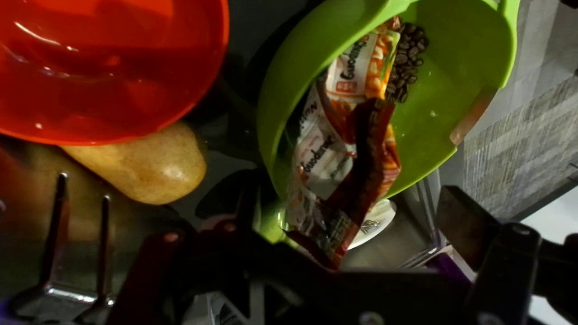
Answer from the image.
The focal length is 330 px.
**Question:** Looking at this photo, what's the depth of the surface at [347, 84]?
**Answer:** 16.4 centimetres

**Question:** Does the photo show a bowl? True or false?
**Answer:** True

**Question:** Does the surface at [193, 222] sit beyond the 20 centimetres mark from the camera? True or false?
**Answer:** True

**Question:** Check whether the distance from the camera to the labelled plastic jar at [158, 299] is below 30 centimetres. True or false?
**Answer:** I can't tell, because I don't see any labelled plastic jar.

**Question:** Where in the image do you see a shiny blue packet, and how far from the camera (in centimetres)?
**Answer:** The camera can't see the shiny blue packet from here.

**Question:** At which pixel can you see a packet, and how far away, in centimetres?
**Answer:** [323, 153], 17.0 centimetres

